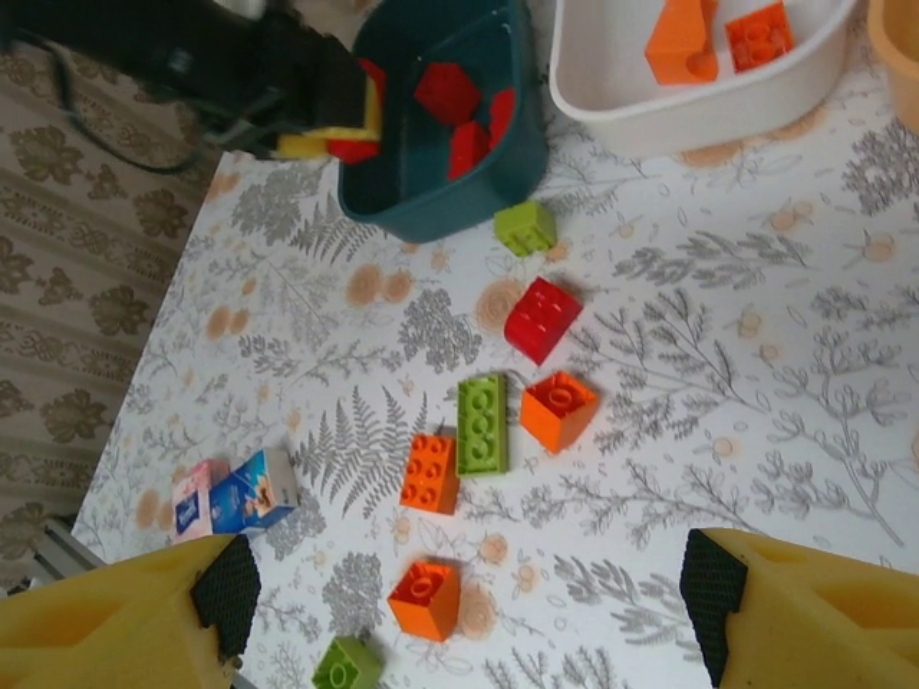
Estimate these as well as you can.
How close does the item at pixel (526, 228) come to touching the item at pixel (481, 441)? Around 3.3 in
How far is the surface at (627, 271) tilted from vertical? Around 90°
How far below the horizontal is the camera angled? Around 50°
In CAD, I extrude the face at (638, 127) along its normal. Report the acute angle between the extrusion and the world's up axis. Around 78°
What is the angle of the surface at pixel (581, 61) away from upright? Around 5°
